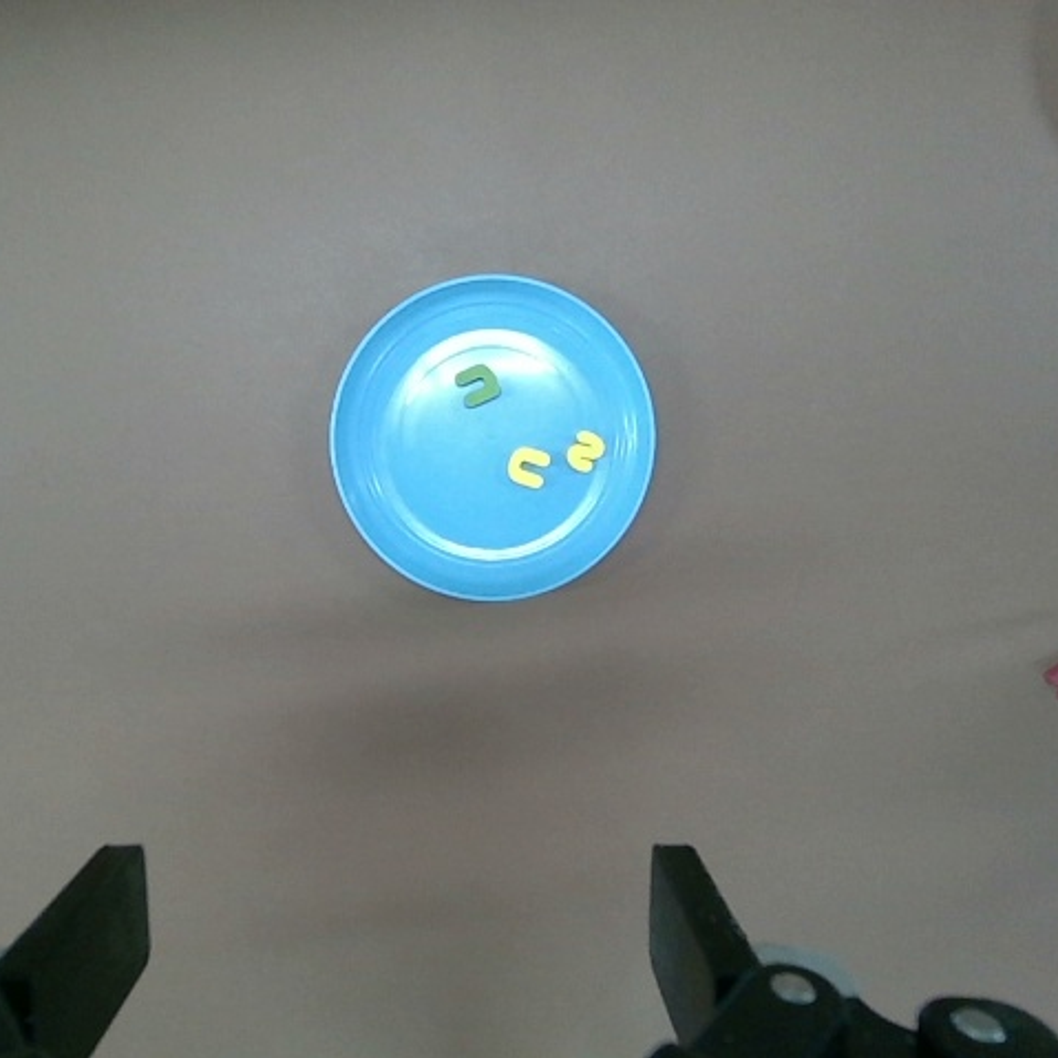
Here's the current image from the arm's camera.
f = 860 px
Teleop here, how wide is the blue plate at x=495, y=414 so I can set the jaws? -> Approximately 19.7 cm.
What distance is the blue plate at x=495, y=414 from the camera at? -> Somewhere near 53.4 cm.
